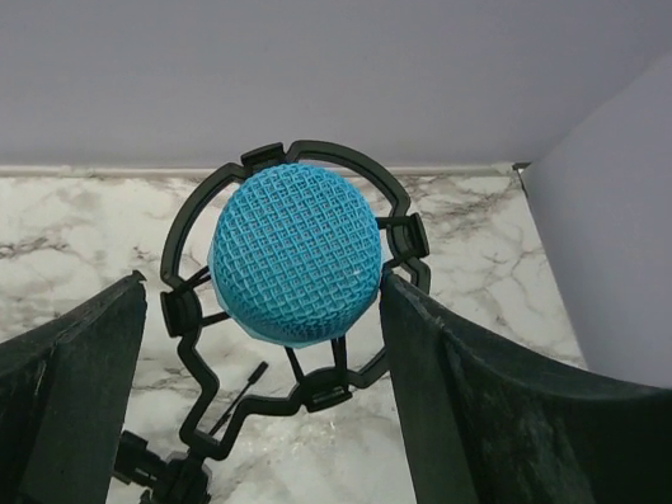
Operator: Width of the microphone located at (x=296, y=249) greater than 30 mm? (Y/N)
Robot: Y
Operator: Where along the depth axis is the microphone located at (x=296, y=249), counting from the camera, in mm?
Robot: 114
